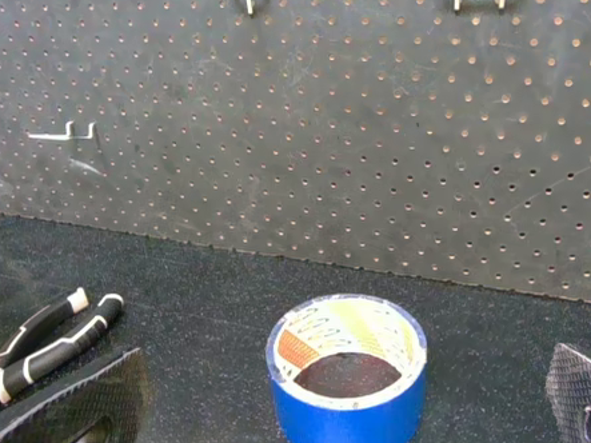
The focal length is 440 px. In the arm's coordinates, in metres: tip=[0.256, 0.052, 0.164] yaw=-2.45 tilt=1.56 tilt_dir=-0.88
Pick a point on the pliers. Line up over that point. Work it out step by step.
Pliers: at (55, 355)
Spot straight below the gripper: below the image
Error right in the image: about -0.214 m
Error up in the image: about 0.145 m
Image right, in the arm's axes = (cos(yaw), sin(yaw)) = (cos(-2.45), sin(-2.45)) = (-0.770, -0.638)
Image up, in the arm's axes = (-sin(yaw), cos(yaw)) = (0.638, -0.770)
Move = error right * image right + error up * image up = -0.214 * (-0.770, -0.638) + 0.145 * (0.638, -0.770) = (0.257, 0.025) m
New position = tip + move = (0.256, 0.052) + (0.257, 0.025) = (0.513, 0.077) m
Length of the move = sqrt(0.257^2 + 0.025^2) = 0.258 m
Lined up before the move (within 0.02 m)? 0.258 >= 0.02, so no
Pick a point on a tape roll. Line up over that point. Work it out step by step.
Tape roll: at (347, 374)
Spot straight below the gripper: below the image
Error right in the image: about -0.007 m
Error up in the image: about 0.138 m
Image right, in the arm's axes = (cos(yaw), sin(yaw)) = (cos(-2.45), sin(-2.45)) = (-0.770, -0.638)
Image up, in the arm's axes = (-sin(yaw), cos(yaw)) = (0.638, -0.770)
Move = error right * image right + error up * image up = -0.007 * (-0.770, -0.638) + 0.138 * (0.638, -0.770) = (0.093, -0.102) m
New position = tip + move = (0.256, 0.052) + (0.093, -0.102) = (0.349, -0.050) m
Length of the move = sqrt(0.093^2 + (-0.102)^2) = 0.138 m
Lined up before the move (within 0.02 m)? 0.138 >= 0.02, so no
